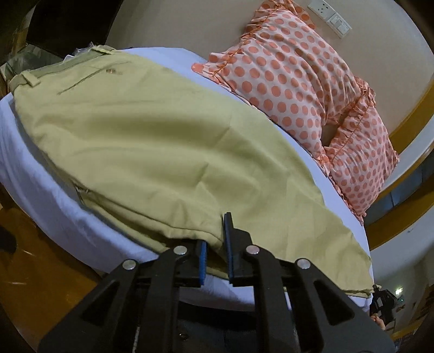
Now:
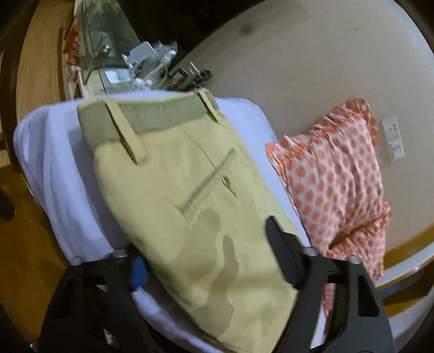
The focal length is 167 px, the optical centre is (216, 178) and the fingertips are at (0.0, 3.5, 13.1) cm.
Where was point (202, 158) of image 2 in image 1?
[88, 69]
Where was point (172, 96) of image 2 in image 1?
[71, 58]
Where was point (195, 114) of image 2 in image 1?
[90, 57]
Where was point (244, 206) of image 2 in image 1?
[132, 77]
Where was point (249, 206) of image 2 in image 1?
[139, 77]
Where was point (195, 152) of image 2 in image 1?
[82, 69]
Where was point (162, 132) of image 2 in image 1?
[59, 72]
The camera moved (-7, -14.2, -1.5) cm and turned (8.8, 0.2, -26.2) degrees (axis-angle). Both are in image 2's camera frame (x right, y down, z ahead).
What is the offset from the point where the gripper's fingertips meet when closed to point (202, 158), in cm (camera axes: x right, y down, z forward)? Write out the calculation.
Same point in image 1: (88, 69)
Lens distortion: too large to triangulate
Depth by eye ~ 15.7 cm
Right of the camera = (x - centre x) * depth / focal length = (202 - 216) * 15.7 / 167 = -1.3 cm
Down from the camera = (y - centre y) * depth / focal length = (158 - 178) * 15.7 / 167 = -1.9 cm
Offset = (right, down, depth) - fingertips = (-1.3, -1.9, 15.7) - (0.0, 3.5, 13.1) = (-1.3, -5.4, 2.6) cm
Between the fingers? no
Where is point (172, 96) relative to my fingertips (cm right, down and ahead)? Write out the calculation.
Same point in image 1: (71, 58)
Lens distortion: too large to triangulate
Depth by eye ~ 16.7 cm
Right of the camera ~ -5.0 cm
Down from the camera ~ -9.2 cm
Offset = (right, down, depth) - fingertips = (-5.0, -9.2, 16.7) - (0.0, 3.5, 13.1) = (-5.0, -12.7, 3.6) cm
Between the fingers? no
